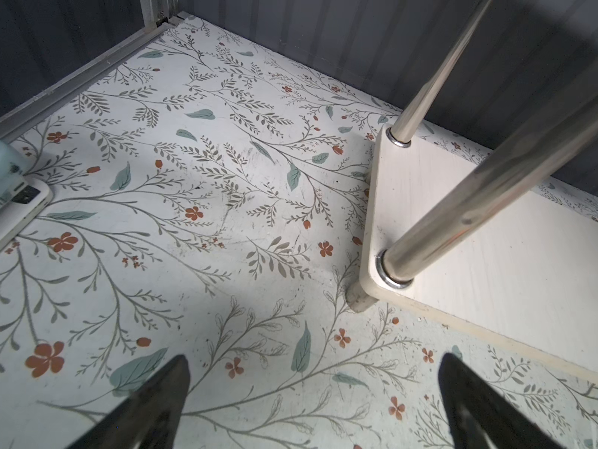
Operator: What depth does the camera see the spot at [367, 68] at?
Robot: Looks like 0.460 m.
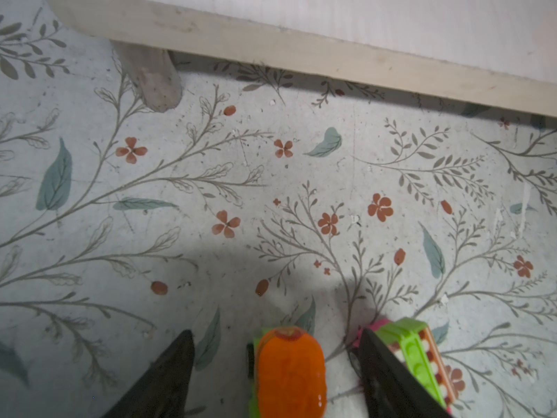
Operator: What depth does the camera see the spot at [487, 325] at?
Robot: Looks like 0.141 m.
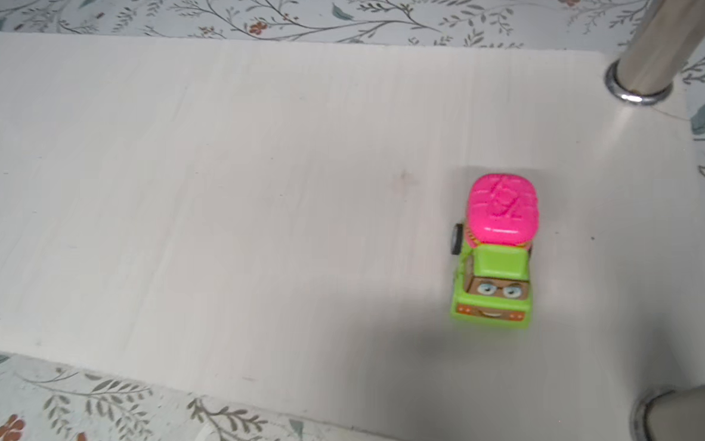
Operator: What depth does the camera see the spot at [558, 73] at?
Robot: Looks like 0.222 m.
